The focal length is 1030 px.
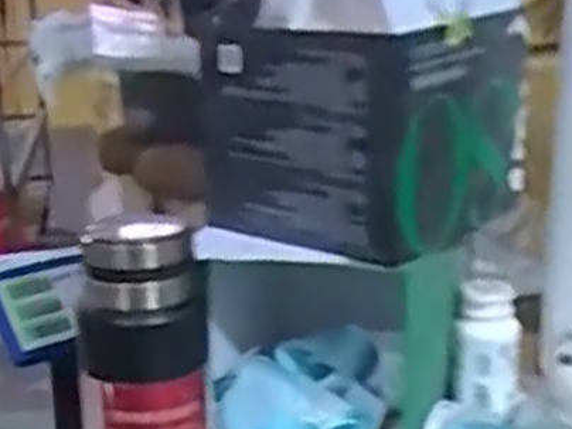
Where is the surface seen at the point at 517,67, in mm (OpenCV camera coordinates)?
(163, -104, 757)

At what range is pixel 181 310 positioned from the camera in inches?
24.05

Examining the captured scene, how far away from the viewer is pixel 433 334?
0.76 metres

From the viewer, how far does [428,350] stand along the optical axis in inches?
30.27

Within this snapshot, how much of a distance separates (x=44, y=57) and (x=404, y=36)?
1.03 m

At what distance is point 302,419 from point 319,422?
0.01 meters

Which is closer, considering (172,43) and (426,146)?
(426,146)

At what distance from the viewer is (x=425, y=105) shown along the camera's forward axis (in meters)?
0.67

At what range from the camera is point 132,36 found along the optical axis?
1.50m

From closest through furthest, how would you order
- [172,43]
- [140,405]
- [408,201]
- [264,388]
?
[140,405]
[408,201]
[264,388]
[172,43]

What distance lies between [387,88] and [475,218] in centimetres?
13.5

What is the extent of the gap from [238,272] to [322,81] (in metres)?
0.14

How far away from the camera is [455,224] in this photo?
0.72 meters

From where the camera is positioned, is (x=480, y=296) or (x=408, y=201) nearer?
(x=408, y=201)

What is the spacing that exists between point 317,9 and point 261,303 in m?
0.21

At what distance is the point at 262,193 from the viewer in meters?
0.77

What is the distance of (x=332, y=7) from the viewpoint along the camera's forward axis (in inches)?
29.79

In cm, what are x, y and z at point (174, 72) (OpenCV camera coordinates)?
(-17.2, -21.8, 160.5)

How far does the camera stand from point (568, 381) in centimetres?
60.9

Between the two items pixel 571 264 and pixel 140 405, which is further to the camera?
pixel 571 264

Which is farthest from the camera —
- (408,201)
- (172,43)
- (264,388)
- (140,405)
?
(172,43)

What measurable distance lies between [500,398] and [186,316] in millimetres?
299

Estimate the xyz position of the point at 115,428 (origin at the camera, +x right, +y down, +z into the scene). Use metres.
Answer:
(-0.103, 0.129, 0.613)
